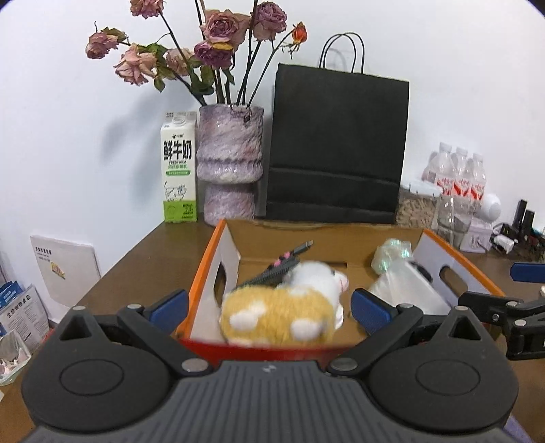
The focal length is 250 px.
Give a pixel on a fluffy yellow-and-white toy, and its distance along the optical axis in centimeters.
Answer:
[283,308], 19.9 centimeters

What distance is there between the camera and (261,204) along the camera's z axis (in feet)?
1.91

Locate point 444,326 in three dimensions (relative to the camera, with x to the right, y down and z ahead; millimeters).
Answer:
(62, 35, 70)

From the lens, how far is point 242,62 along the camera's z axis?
18.67 inches

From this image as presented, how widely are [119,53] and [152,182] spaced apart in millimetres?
391

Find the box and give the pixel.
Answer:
(204,273)

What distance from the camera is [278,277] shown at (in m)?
0.25

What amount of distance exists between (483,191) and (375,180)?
1.193 feet

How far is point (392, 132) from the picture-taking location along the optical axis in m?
0.41

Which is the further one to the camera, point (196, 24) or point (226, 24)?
point (196, 24)

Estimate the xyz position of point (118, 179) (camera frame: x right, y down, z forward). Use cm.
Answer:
(-42.4, -13.5, 60.8)

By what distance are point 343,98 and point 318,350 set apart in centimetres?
41.7

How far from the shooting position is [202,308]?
0.20 metres

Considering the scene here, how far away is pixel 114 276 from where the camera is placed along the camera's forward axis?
1.063 feet

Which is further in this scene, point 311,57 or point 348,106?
point 311,57

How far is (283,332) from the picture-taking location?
0.613 feet

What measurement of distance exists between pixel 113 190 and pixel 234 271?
0.52m

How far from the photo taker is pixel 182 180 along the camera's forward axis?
19.57 inches

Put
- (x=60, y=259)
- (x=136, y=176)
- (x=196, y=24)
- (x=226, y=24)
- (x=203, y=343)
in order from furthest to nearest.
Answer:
(x=60, y=259)
(x=136, y=176)
(x=196, y=24)
(x=226, y=24)
(x=203, y=343)
